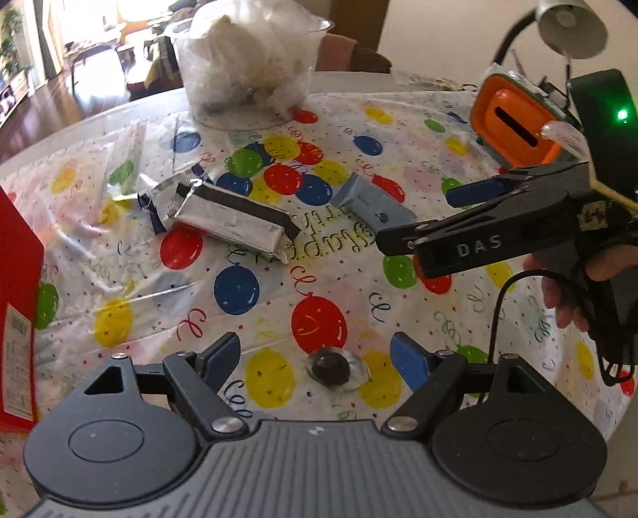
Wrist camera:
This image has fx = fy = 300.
Estimate the true distance between the balloon-print tablecloth seen at [278, 287] and the silver snack bar seen at [235, 219]. Answer in a sentence.
=> It comes to 7.0 centimetres.
What is the distance between the camera and the orange holder seen at [514, 123]? Tell me briefly.
=> Roughly 36.2 centimetres.
What's the depth to the grey-blue packet seen at [373, 201]? Tell me briefly.
=> Roughly 29.6 centimetres.
How far away does the silver snack bar seen at [235, 219] sit from the point where this was shot? Tell me briefly.
=> 25.3 centimetres from the camera.
What distance is the balloon-print tablecloth seen at [278, 287] from the camera at? Tell me briefly.
=> Roughly 25.1 centimetres.
How far away does the spot at [483, 328] sit from the point where this was shot? Answer in a sentence.
=> It's about 25.0 centimetres away.
